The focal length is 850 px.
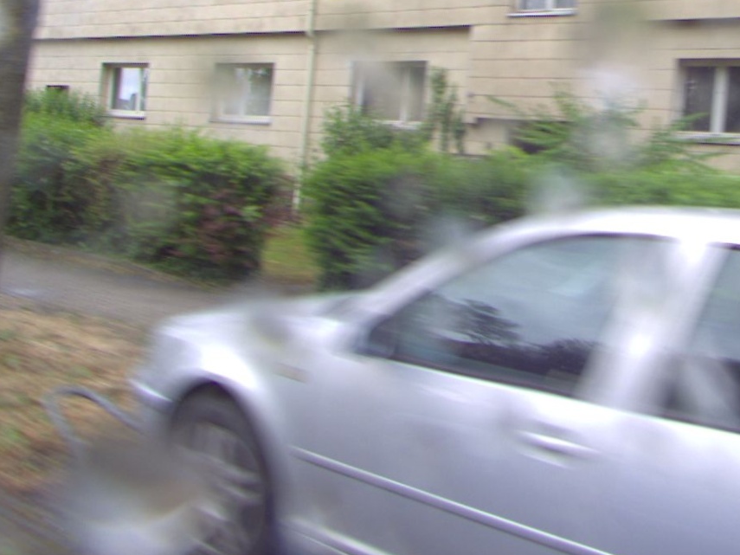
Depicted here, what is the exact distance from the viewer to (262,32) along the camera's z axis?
646 inches

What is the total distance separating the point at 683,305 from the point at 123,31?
1869cm

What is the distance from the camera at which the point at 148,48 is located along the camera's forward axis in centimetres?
1884

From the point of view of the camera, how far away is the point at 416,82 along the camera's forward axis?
1752 centimetres

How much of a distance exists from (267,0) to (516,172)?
1076cm

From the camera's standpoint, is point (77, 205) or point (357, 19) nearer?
point (77, 205)

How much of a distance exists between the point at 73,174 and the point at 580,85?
6594 mm

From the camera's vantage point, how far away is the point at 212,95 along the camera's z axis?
57.4 feet

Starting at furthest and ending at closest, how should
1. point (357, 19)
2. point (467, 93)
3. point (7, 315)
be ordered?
point (357, 19) → point (467, 93) → point (7, 315)

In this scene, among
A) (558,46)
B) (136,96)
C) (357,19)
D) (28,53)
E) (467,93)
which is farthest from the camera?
(136,96)

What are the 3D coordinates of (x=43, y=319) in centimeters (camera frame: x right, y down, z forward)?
(-238, 29, 715)

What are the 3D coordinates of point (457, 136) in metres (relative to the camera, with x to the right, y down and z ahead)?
(1.40, -2.16, 13.53)

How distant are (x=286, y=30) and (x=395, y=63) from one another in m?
2.36

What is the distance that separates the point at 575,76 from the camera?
1194 centimetres

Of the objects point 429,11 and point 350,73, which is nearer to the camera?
point 429,11

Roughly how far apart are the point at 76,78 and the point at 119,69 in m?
0.99

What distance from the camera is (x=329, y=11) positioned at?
1520cm

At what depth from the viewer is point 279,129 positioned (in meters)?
16.3

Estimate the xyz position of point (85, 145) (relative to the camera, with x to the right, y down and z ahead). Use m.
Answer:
(-3.32, -1.55, 11.17)

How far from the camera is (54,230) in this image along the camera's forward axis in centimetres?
1144

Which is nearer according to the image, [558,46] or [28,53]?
[28,53]

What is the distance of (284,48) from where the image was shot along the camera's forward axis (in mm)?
16172

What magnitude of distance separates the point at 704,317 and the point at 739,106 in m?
13.8
